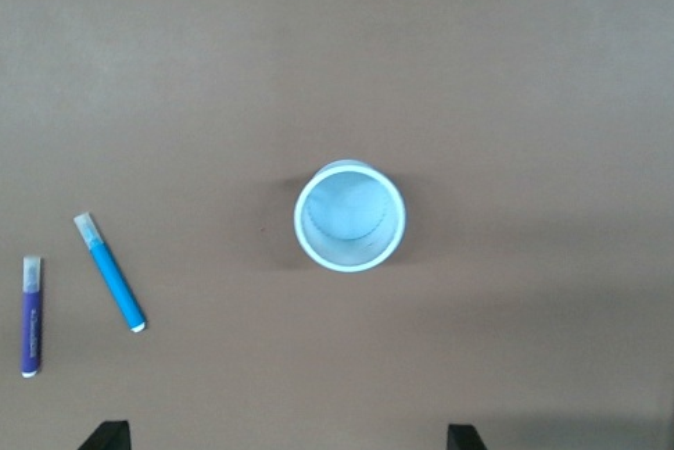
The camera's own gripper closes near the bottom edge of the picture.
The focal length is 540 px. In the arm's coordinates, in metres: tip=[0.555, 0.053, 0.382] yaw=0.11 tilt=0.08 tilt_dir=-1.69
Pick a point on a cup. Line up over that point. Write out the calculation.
Cup: at (350, 215)
Where the gripper would land: (323, 229)
Error right in the image ~ 0.026 m
Error up in the image ~ 0.012 m
Image right, in the arm's axes = (cos(yaw), sin(yaw)) = (cos(0.11), sin(0.11)) = (0.994, 0.110)
Image up, in the arm's axes = (-sin(yaw), cos(yaw)) = (-0.110, 0.994)
Move = error right * image right + error up * image up = 0.026 * (0.994, 0.110) + 0.012 * (-0.110, 0.994) = (0.025, 0.015) m
Target = tip + move = (0.555, 0.053) + (0.025, 0.015) = (0.580, 0.068) m
Distance to move = sqrt(0.025**2 + 0.015**2) = 0.029 m
Lined up already (within 0.02 m)? 0.029 >= 0.02, so no
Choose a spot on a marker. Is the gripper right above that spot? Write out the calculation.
Marker: at (100, 253)
Where the gripper would land: (323, 229)
Error right in the image ~ -0.227 m
Error up in the image ~ -0.024 m
Image right, in the arm's axes = (cos(yaw), sin(yaw)) = (cos(0.11), sin(0.11)) = (0.994, 0.110)
Image up, in the arm's axes = (-sin(yaw), cos(yaw)) = (-0.110, 0.994)
Move = error right * image right + error up * image up = -0.227 * (0.994, 0.110) + (-0.024) * (-0.110, 0.994) = (-0.223, -0.049) m
Target = tip + move = (0.555, 0.053) + (-0.223, -0.049) = (0.332, 0.004) m
Distance to move = sqrt((-0.223)**2 + (-0.049)**2) = 0.228 m
Lined up (within 0.02 m)? 0.228 >= 0.02, so no
